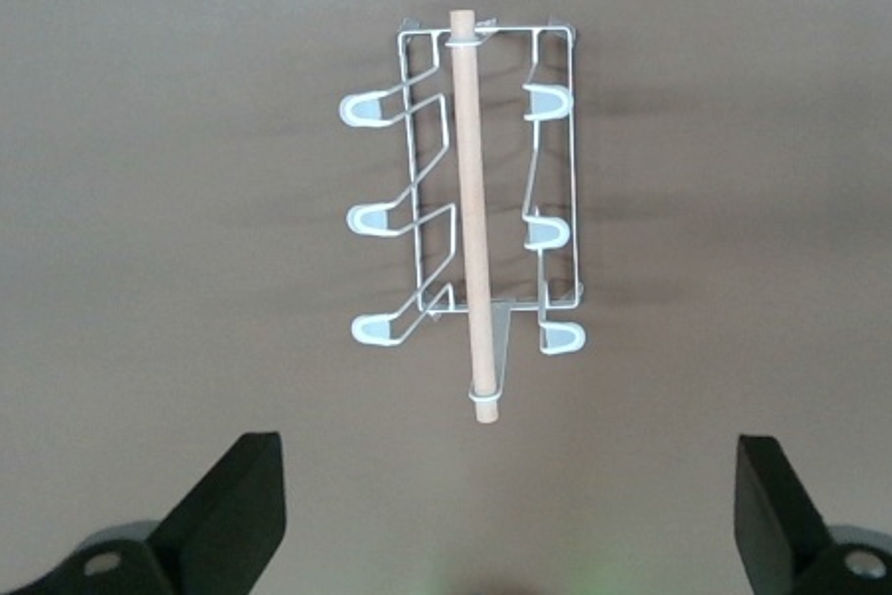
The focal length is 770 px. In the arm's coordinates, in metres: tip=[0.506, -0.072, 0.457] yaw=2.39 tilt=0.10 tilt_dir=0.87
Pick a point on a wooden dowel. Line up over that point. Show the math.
Wooden dowel: at (461, 16)
Going straight down, the gripper lands at: (541, 161)
Error right in the picture ≈ -0.039 m
Error up in the picture ≈ 0.107 m
Picture right, in the arm's axes = (cos(yaw), sin(yaw)) = (cos(2.39), sin(2.39)) = (-0.731, 0.683)
Picture up, in the arm's axes = (-sin(yaw), cos(yaw)) = (-0.683, -0.731)
Move = error right × picture right + error up × picture up = -0.039 × (-0.731, 0.683) + 0.107 × (-0.683, -0.731) = (-0.045, -0.105) m
New position = tip + move = (0.506, -0.072) + (-0.045, -0.105) = (0.461, -0.177) m
Distance to move = √((-0.045)² + (-0.105)²) = 0.114 m
Lined up to begin with (within 0.02 m)? 0.114 ≥ 0.02, so no
